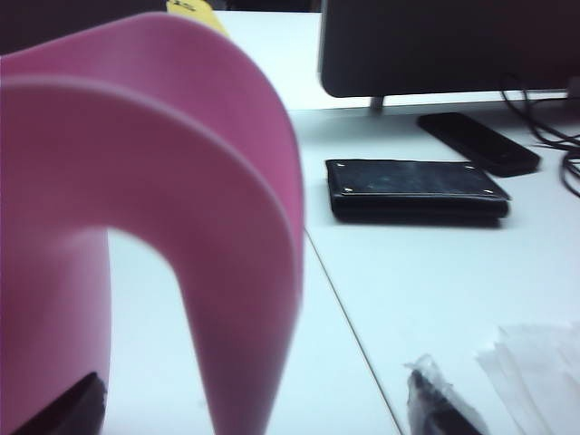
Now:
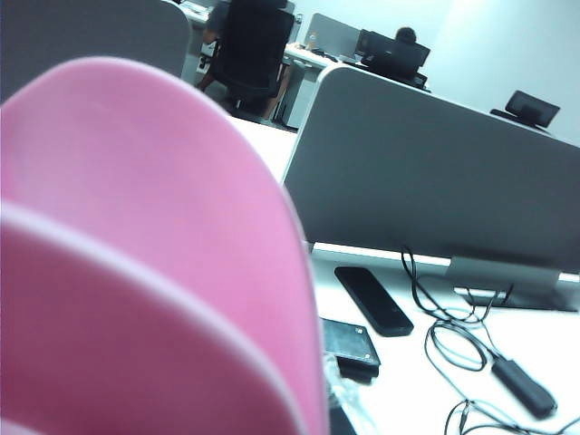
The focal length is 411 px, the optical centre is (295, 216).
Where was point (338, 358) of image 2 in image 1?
[447, 198]
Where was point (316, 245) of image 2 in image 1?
[387, 99]
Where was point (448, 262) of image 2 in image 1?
[564, 94]
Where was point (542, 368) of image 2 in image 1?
out of view
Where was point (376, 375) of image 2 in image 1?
[505, 214]
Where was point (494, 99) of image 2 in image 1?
out of view
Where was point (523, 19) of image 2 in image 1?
out of view
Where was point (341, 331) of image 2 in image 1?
[444, 170]
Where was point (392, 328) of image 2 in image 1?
[512, 164]
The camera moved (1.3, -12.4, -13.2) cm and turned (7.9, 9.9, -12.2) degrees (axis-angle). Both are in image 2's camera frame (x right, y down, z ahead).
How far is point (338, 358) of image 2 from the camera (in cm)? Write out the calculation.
Match in image 1: (447, 198)
Lens distortion: small
With the camera's turn undone = (447, 198) rotated by (-7.9, -9.9, 12.2) degrees = (366, 278)
Parallax in y = 278 − 358 = -80 px
Pixels from centre = 278 − 216 = 62 px
Depth = (focal length × move down − pixels from centre × move ahead) ÷ parallax = (411 × (-12.4) − 62 × (-13.2)) ÷ (-80) = (-5096.4 − (-818.4)) ÷ (-80) = -4278 ÷ (-80) = 53.5 cm
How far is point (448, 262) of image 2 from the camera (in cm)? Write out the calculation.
Match in image 1: (564, 94)
Lens distortion: small
With the camera's turn undone = (564, 94) rotated by (-7.9, -9.9, 12.2) degrees = (479, 207)
Parallax in y = 207 − 262 = -55 px
Pixels from centre = 207 − 216 = -9 px
Depth = (focal length × move down − pixels from centre × move ahead) ÷ parallax = (411 × (-12.4) − (-9) × (-13.2)) ÷ (-55) = (-5096.4 − 118.8) ÷ (-55) = -5215.2 ÷ (-55) = 94.8 cm
